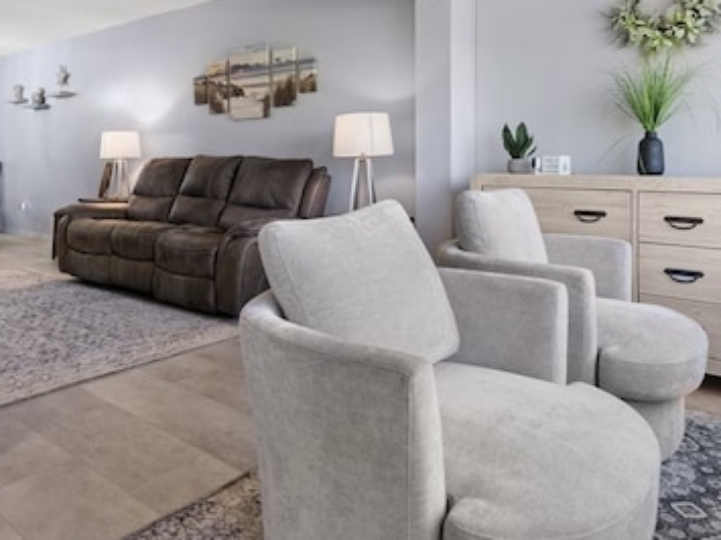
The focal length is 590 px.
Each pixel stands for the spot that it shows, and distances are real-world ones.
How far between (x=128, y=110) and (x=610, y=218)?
4930mm

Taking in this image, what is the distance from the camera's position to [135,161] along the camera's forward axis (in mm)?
5914

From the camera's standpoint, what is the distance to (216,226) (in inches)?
170

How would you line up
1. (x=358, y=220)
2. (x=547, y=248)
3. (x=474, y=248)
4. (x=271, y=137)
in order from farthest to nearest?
(x=271, y=137) > (x=547, y=248) > (x=474, y=248) > (x=358, y=220)

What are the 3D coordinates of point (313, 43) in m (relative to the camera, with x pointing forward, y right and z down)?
(4.45, -0.38, -1.77)

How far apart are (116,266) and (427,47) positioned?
271cm

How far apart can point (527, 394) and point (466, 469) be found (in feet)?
1.19

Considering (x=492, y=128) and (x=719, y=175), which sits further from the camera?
(x=492, y=128)

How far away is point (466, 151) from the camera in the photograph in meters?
3.74

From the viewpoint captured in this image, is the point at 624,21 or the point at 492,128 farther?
the point at 492,128

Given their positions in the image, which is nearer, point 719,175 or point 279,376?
point 279,376

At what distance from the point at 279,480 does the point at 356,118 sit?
287cm

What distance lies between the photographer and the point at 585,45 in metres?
3.38

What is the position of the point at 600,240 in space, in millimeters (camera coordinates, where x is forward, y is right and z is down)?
(2586, 981, -136)

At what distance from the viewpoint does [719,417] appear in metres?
2.55

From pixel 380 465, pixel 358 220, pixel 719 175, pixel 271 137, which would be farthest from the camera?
pixel 271 137

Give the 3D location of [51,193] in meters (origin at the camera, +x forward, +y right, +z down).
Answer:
(7.05, -3.91, -0.96)

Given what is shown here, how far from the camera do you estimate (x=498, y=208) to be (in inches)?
87.8

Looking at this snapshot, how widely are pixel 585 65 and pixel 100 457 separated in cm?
312

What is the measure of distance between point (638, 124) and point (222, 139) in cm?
334

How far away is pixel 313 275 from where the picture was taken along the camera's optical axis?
132cm

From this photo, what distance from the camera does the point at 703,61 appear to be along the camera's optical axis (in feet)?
10.1

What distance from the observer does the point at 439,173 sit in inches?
143
